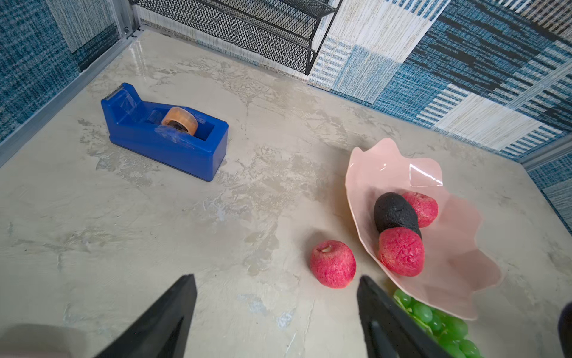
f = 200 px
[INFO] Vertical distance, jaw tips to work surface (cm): 17
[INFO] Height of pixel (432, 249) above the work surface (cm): 2
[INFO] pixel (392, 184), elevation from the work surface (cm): 2
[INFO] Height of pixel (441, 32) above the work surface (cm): 18
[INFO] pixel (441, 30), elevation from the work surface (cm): 18
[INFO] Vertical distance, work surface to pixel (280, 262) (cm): 0
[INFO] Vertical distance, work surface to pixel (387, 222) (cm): 4
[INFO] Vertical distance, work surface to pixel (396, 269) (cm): 5
